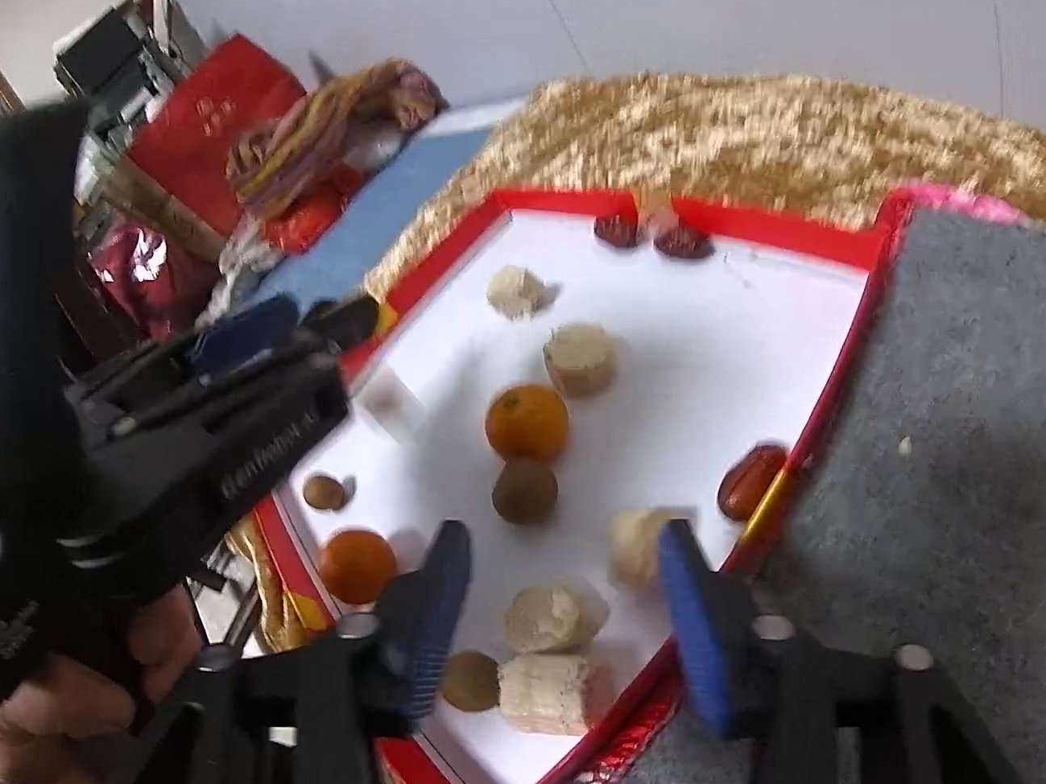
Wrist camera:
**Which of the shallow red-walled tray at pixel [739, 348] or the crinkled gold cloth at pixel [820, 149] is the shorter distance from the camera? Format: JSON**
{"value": "shallow red-walled tray"}

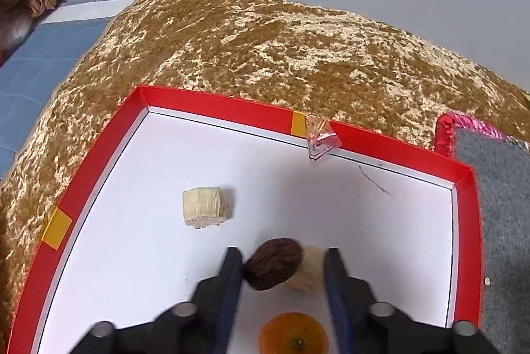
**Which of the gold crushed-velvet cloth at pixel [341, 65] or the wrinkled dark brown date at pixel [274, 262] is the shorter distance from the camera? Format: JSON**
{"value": "wrinkled dark brown date"}

